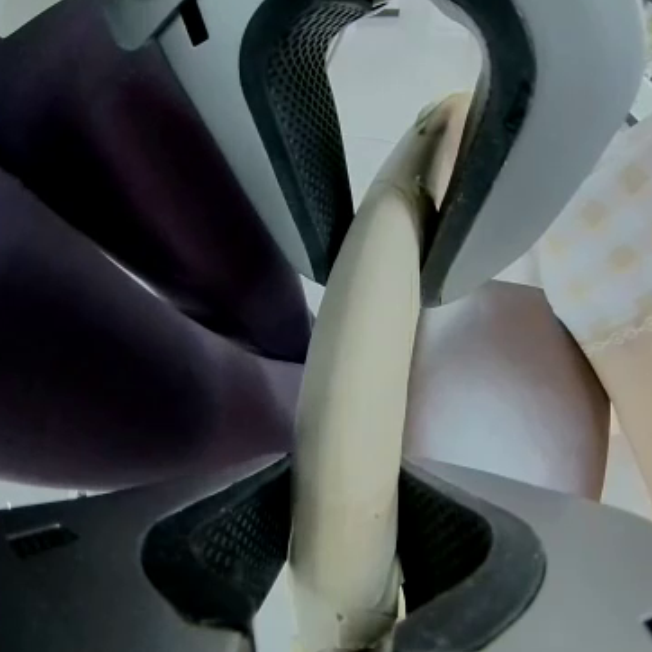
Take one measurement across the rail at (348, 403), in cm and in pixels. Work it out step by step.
Real span ≈ 3.2 cm
Endpoints: (300, 397), (405, 412)
Span in the image = √((405 - 300)² + (412 - 397)²) = 106 px
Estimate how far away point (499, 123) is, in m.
0.045
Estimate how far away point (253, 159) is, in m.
0.071
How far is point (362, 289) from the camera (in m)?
0.080
